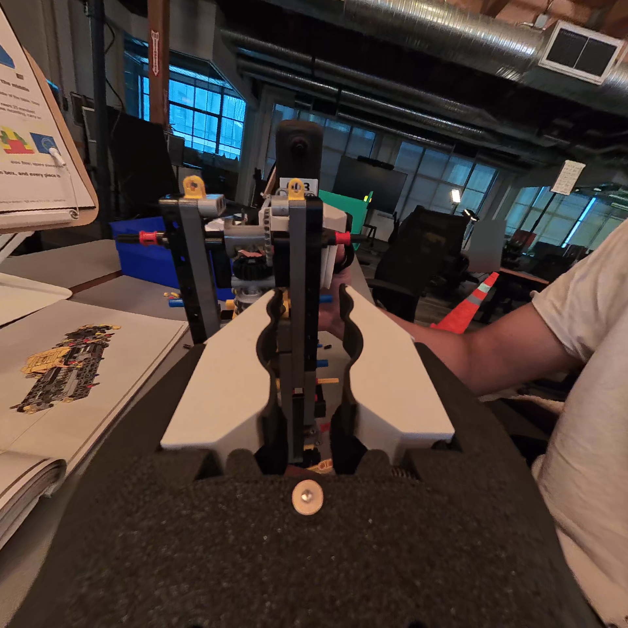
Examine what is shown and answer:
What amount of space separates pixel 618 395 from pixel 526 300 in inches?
162.57

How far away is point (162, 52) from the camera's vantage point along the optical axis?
3280 millimetres

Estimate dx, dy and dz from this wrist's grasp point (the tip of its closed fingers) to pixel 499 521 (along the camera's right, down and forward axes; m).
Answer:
(0.035, 0.054, -0.103)

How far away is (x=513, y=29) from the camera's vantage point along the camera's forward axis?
2572mm

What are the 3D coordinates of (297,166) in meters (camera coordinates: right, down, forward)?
(-0.016, -0.147, 0.263)

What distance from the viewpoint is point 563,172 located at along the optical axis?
2935mm

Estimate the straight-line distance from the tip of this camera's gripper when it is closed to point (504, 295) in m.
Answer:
4.097

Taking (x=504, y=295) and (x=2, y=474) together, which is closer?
(x=2, y=474)

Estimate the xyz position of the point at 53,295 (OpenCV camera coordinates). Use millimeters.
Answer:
(-409, -29, 413)

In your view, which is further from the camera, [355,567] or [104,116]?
[104,116]

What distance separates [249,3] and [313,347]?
19.692ft

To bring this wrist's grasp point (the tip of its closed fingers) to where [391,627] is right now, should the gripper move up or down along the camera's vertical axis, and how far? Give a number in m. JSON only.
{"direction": "down", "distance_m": 0.058}

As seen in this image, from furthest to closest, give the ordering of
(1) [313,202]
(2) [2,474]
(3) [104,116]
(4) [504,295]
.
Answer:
1. (4) [504,295]
2. (3) [104,116]
3. (2) [2,474]
4. (1) [313,202]

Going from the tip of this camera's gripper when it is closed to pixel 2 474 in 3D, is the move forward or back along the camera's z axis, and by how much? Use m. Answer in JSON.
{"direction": "forward", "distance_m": 0.021}

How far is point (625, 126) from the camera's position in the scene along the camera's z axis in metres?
3.929

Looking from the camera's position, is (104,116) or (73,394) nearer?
(73,394)

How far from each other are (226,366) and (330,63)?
6.064m

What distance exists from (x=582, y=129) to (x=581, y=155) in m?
0.625

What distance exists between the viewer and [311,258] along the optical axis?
0.129m

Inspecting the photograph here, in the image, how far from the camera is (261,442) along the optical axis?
72mm

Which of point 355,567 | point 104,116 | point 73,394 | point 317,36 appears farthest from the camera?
point 317,36

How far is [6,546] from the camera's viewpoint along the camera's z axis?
16.9cm

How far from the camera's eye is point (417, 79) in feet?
13.987

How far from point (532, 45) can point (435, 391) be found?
4.250 meters

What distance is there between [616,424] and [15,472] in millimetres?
512

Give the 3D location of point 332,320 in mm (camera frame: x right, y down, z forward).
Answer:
(23, 8, 321)

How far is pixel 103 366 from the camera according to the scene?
12.43 inches
